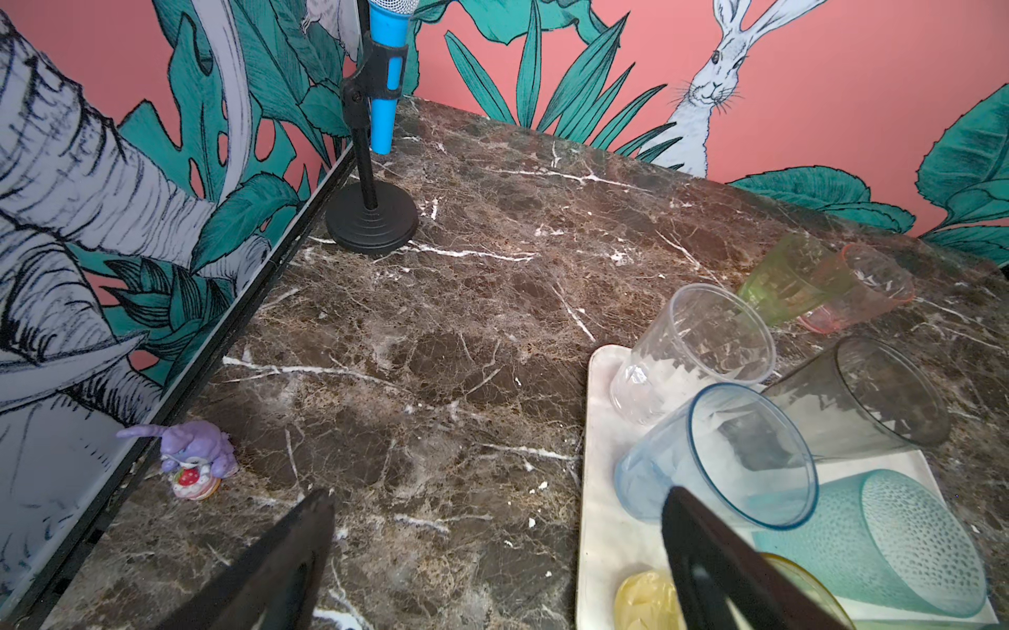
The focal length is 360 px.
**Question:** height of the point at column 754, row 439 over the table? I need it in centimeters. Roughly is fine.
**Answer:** 12

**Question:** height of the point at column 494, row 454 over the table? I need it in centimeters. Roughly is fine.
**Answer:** 0

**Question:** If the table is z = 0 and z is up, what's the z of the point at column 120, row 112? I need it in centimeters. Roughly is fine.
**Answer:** 17

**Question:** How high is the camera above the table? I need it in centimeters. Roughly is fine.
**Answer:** 35

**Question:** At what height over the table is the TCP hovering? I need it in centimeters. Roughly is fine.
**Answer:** 24

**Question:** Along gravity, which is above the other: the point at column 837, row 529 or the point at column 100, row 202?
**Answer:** point at column 100, row 202

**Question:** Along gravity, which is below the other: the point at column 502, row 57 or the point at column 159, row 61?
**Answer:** point at column 502, row 57

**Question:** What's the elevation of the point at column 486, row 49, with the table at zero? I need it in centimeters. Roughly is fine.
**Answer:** 9

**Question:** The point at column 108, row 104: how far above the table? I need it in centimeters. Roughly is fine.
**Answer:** 18

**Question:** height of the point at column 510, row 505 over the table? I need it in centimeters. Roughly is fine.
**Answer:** 0

